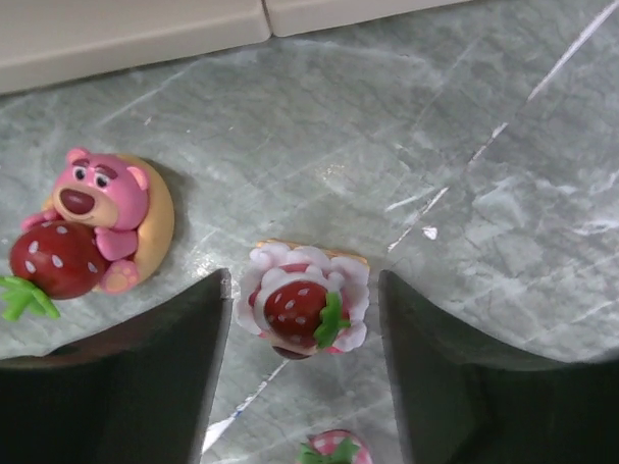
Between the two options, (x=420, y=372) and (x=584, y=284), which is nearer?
(x=420, y=372)

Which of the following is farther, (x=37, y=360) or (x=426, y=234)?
(x=426, y=234)

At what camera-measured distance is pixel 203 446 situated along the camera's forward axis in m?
0.192

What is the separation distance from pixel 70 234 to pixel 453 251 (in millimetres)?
159

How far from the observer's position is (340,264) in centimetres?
15.3

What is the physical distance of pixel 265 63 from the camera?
0.613 ft

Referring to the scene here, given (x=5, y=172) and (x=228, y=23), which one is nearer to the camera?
(x=228, y=23)

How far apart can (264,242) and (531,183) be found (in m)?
0.126

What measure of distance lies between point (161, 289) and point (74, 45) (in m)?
0.110

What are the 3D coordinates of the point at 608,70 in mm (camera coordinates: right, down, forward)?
(137, -74, 179)

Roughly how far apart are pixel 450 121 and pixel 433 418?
139 millimetres

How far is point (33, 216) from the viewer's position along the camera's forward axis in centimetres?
15.5

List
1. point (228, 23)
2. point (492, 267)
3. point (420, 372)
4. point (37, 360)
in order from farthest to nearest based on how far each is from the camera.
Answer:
point (492, 267)
point (228, 23)
point (420, 372)
point (37, 360)

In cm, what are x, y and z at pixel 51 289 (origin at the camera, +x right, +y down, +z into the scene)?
(-9.1, 2.0, 14.2)

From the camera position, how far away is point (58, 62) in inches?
6.68

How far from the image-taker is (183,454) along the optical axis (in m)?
0.107

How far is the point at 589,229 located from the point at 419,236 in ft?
0.258

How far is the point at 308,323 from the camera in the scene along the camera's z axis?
0.390ft

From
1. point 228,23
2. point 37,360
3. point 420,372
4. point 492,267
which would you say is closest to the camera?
point 37,360

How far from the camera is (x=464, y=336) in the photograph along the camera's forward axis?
0.085 metres

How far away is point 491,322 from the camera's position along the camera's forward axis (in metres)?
0.184

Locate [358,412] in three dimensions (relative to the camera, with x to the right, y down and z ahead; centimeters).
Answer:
(2.3, 8.5, 18.8)

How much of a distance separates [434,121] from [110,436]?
0.170 meters
